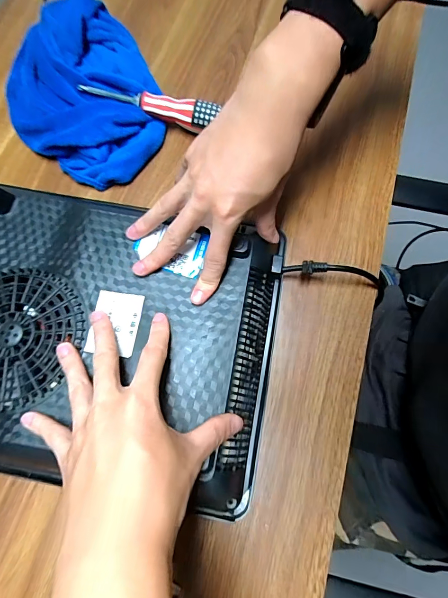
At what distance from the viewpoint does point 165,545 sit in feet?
0.606

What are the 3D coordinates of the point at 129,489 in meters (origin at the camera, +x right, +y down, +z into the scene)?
(-0.051, 0.103, 0.196)

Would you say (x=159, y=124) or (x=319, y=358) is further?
(x=159, y=124)

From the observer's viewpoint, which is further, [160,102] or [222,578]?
[160,102]

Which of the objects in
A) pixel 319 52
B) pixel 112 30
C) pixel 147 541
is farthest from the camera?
pixel 112 30

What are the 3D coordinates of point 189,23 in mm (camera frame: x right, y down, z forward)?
(-49, -392, 485)

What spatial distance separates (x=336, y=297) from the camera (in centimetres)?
36.5

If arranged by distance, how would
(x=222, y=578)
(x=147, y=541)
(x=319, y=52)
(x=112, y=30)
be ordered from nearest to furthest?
(x=147, y=541) → (x=319, y=52) → (x=222, y=578) → (x=112, y=30)

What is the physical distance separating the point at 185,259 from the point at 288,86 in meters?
0.162

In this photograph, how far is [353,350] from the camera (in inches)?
13.78

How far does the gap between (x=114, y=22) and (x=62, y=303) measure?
1.321ft

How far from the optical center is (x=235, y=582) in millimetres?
302

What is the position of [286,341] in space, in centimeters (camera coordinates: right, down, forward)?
(6.3, 4.3, 35.5)

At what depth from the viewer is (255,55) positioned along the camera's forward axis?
0.232 meters

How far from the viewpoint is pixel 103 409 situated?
232 mm

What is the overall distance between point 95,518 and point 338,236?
33.5cm

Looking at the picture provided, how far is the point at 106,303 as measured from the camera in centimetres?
31.6

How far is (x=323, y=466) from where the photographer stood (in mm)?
321

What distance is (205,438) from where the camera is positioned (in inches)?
10.16

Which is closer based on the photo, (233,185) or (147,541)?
(147,541)

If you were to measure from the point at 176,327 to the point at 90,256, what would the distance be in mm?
108

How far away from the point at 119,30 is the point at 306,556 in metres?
0.632

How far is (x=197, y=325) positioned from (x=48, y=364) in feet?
0.426
